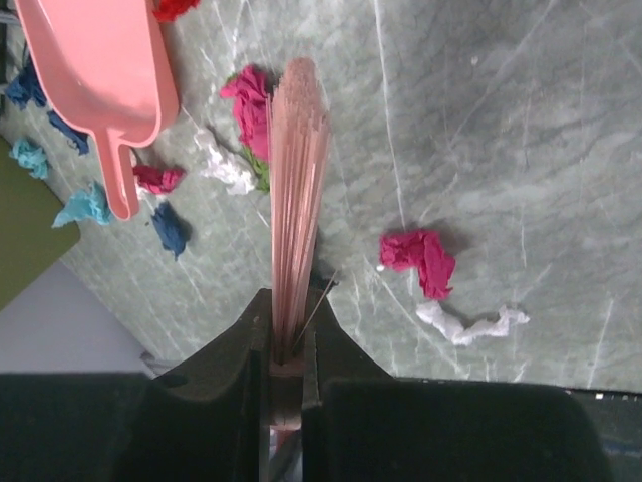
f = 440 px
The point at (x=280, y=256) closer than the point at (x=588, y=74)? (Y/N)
Y
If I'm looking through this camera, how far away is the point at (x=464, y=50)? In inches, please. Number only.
8.4
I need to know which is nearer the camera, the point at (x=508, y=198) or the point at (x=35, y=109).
point at (x=508, y=198)
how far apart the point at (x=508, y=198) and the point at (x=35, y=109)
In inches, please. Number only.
18.2
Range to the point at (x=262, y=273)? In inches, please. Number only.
17.0
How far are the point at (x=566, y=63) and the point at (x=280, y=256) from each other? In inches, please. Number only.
6.7
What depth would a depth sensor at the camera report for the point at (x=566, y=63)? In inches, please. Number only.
7.8
